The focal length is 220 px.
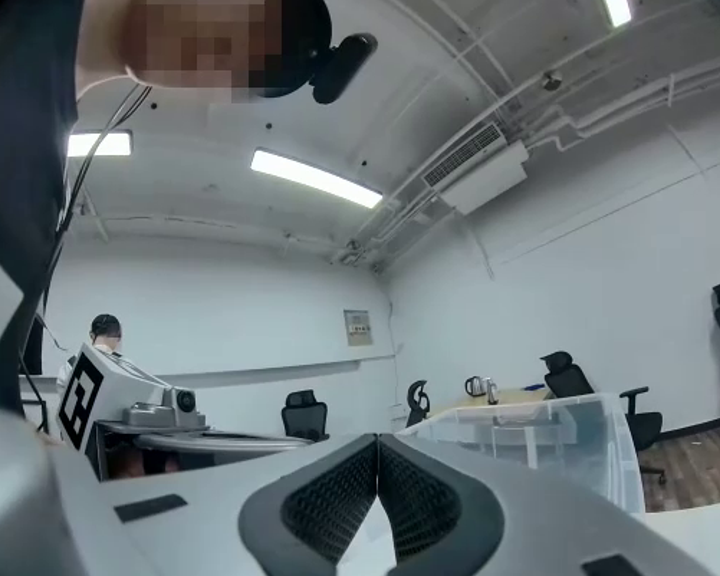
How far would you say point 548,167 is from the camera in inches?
70.45

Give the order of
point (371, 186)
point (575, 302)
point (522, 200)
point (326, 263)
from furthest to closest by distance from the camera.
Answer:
point (326, 263) > point (371, 186) > point (522, 200) > point (575, 302)

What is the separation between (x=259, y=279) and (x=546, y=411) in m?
2.819

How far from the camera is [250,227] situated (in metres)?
2.356

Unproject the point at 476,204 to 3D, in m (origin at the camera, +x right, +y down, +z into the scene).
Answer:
(1.304, -0.994, 2.259)

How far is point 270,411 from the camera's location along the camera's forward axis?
6.777ft

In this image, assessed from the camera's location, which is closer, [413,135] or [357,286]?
[413,135]

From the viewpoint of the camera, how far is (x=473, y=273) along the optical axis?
97.17 inches

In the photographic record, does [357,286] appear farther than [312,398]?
Yes

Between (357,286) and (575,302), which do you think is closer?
(575,302)

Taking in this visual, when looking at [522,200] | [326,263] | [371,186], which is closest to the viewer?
[522,200]

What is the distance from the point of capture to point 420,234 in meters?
3.088

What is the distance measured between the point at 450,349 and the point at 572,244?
185.4cm

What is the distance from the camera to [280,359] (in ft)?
7.702

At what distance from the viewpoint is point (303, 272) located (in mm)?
2981

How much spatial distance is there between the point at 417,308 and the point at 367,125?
2.379 meters

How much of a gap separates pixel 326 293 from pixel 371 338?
3.062 ft

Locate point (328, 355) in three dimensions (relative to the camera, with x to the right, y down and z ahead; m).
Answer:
(-0.417, 0.860, 2.694)

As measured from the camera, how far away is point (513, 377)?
187.0 cm

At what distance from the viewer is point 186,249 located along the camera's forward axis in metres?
2.214

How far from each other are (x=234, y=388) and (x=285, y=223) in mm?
1971

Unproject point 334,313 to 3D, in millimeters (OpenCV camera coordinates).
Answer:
(-362, 355, 2993)

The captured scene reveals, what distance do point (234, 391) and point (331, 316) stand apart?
1498mm
